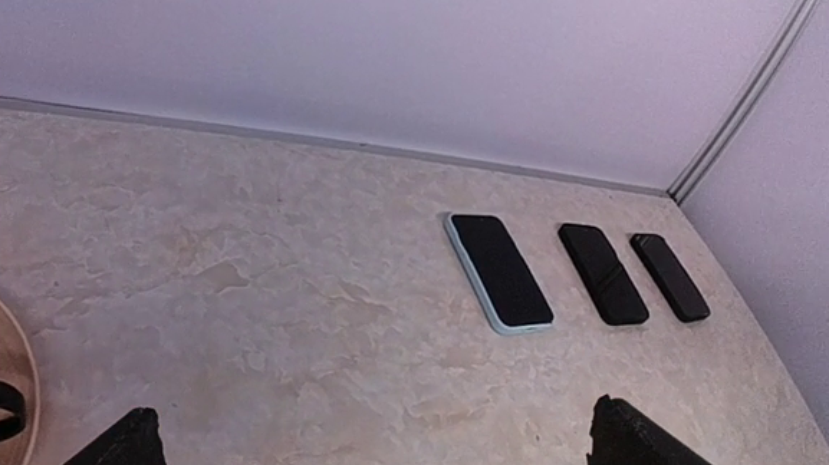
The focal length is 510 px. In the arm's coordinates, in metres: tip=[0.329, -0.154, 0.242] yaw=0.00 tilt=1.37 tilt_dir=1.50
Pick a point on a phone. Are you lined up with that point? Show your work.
Phone: pixel (515, 304)
Going straight down, the gripper lands: below the picture
Gap right in the picture ≈ 0.223 m
Gap up in the picture ≈ 0.253 m
Picture right, in the arm's axes = (cos(yaw), sin(yaw)) = (cos(0.00), sin(0.00)) = (1.000, 0.000)
Picture up, in the arm's axes = (-sin(yaw), cos(yaw)) = (0.000, 1.000)
Move = gap right × picture right + gap up × picture up = 0.223 × (1.000, 0.000) + 0.253 × (0.000, 1.000) = (0.223, 0.253) m
New position = tip + move = (0.329, -0.154) + (0.223, 0.253) = (0.552, 0.099) m
Distance to move = √(0.223² + 0.253²) = 0.337 m
Lined up (within 0.02 m)? 0.337 ≥ 0.02, so no
